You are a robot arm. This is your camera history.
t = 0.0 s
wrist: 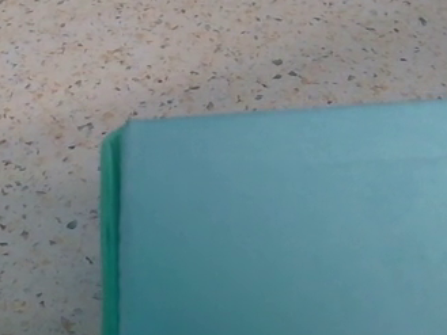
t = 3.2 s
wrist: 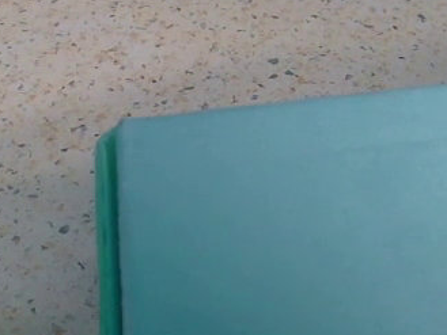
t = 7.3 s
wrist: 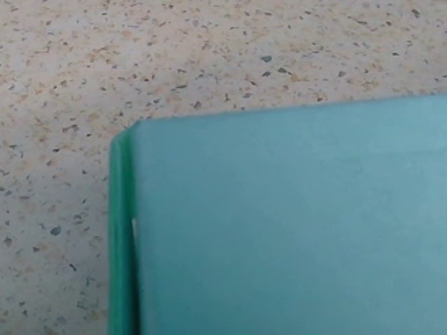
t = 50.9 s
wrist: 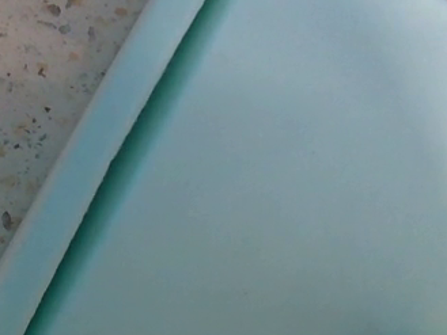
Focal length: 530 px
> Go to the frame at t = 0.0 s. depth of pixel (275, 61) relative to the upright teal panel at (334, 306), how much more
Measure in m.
About 0.172 m.
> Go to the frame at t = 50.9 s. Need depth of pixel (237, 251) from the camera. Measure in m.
About 0.084 m.
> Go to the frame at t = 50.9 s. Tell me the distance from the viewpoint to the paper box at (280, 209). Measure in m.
About 0.086 m.
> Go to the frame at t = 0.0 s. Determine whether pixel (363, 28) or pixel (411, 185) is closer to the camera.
Pixel (411, 185).
